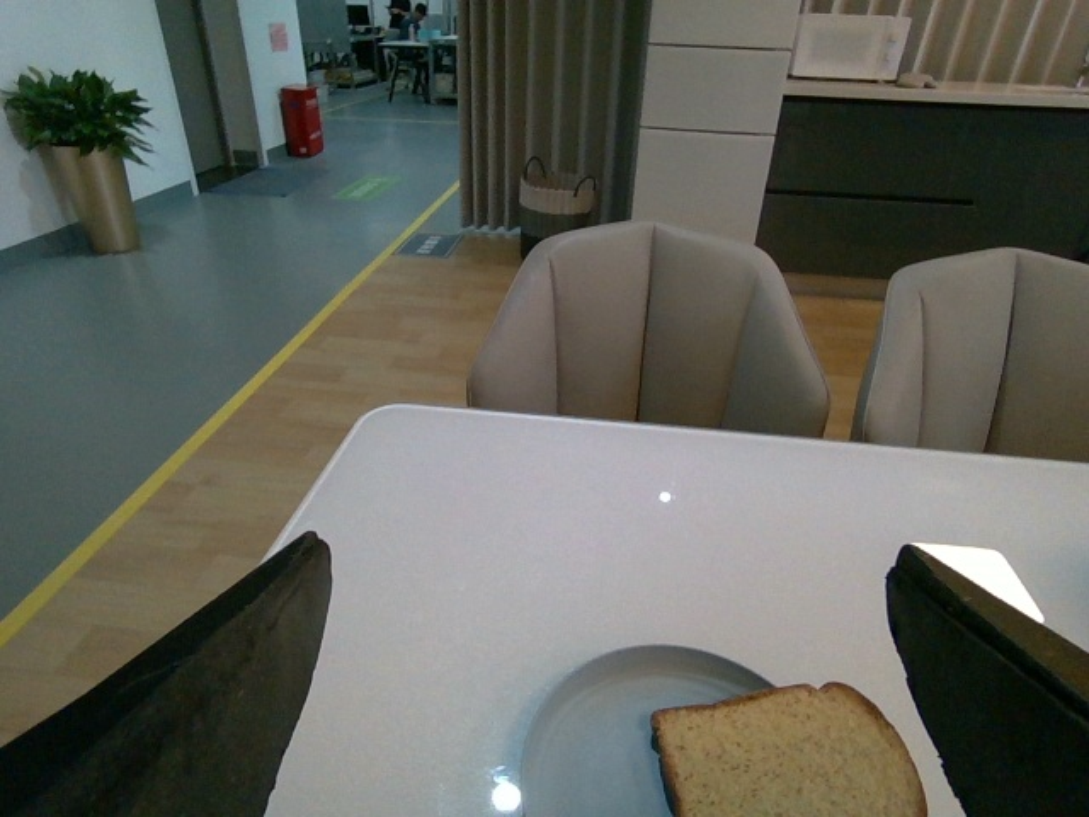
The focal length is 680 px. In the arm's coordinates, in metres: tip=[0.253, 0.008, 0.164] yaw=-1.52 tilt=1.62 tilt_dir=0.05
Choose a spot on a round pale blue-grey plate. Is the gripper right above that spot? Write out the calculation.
Round pale blue-grey plate: at (587, 749)
Going straight down, the gripper lands: below the picture
Gap right in the picture ≈ 0.030 m
Gap up in the picture ≈ 0.216 m
Picture right, in the arm's axes = (cos(yaw), sin(yaw)) = (cos(-1.52), sin(-1.52)) = (0.051, -0.999)
Picture up, in the arm's axes = (-sin(yaw), cos(yaw)) = (0.999, 0.051)
Move = gap right · picture right + gap up · picture up = 0.030 · (0.051, -0.999) + 0.216 · (0.999, 0.051) = (0.217, -0.019) m
Target = tip + move = (0.253, 0.008) + (0.217, -0.019) = (0.470, -0.011) m
Distance to move = √(0.217² + (-0.019)²) = 0.218 m
Lined up (within 0.02 m)? 0.218 ≥ 0.02, so no
